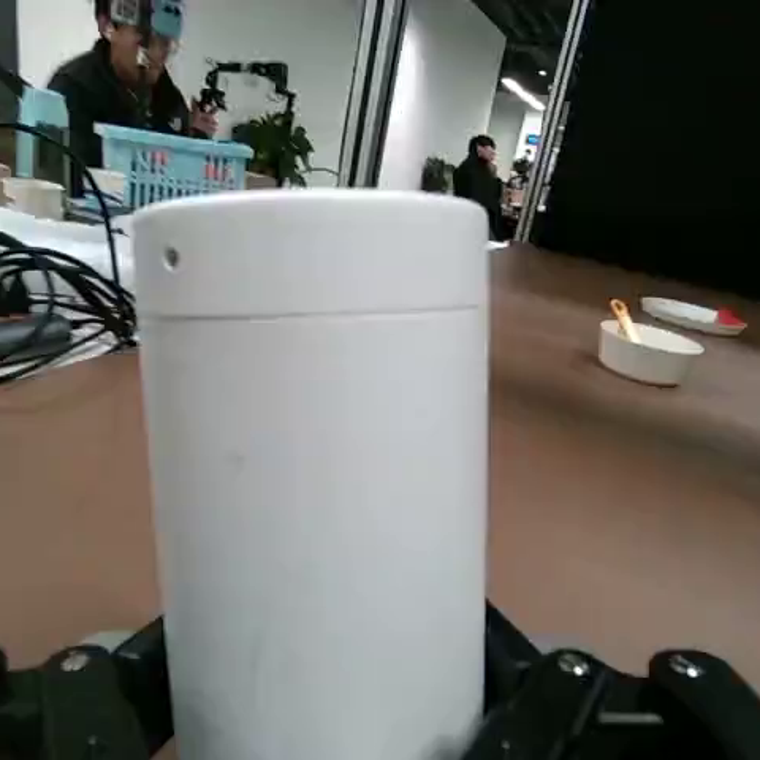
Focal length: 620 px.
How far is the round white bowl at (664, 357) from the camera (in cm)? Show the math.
True span: about 10.0 cm
Edges: (601, 343), (690, 365)
Span in pixels = sqrt((690 - 601)^2 + (365 - 343)^2) = 92 px
Depth = focal length * true span / span in pixels = 620 * 10.0 / 92 = 67.4 cm
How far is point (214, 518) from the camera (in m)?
0.079
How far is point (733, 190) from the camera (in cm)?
158.6
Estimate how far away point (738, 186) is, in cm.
157.9
